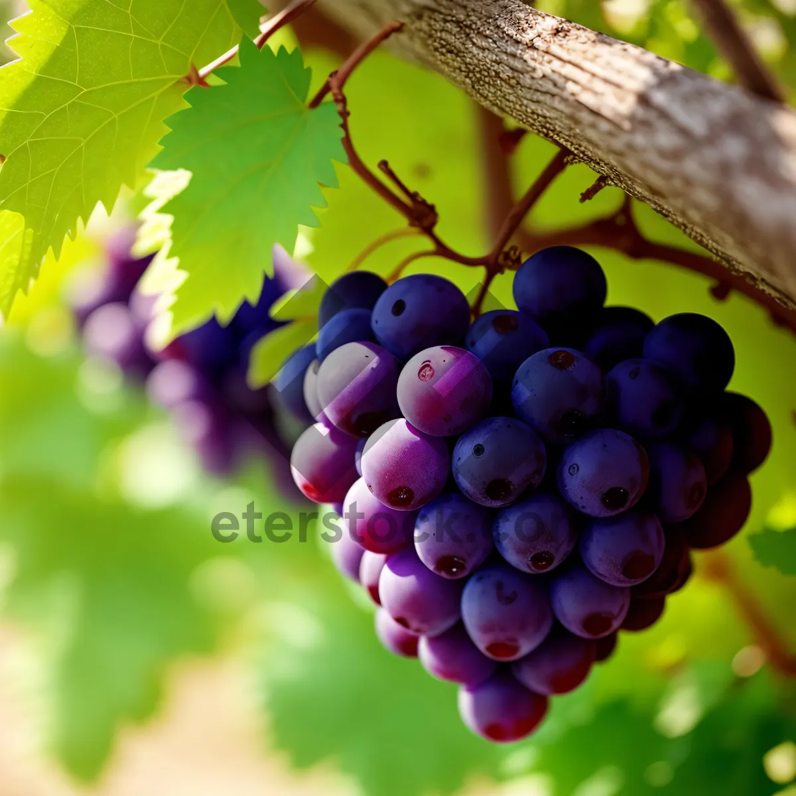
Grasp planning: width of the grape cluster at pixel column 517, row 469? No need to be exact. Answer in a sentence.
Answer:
I'd estimate 9 centimeters.
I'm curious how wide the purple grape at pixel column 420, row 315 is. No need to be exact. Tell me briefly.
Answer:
Somewhere near 2 centimeters.
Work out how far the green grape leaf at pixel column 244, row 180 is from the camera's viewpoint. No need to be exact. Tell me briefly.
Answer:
Depth: 26 centimeters.
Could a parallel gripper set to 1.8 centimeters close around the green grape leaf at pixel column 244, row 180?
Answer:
No
